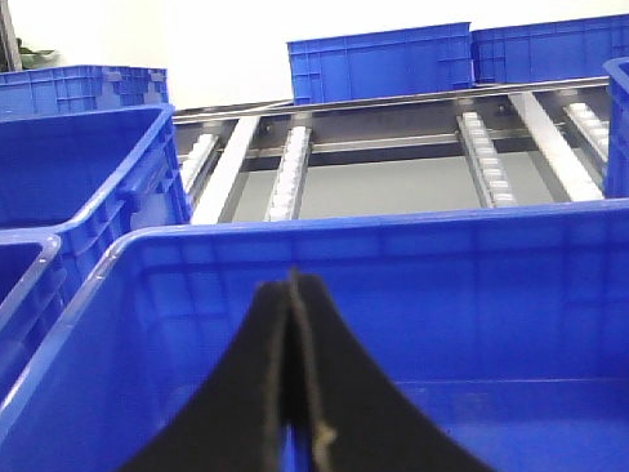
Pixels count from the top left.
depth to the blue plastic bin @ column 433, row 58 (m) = 1.51
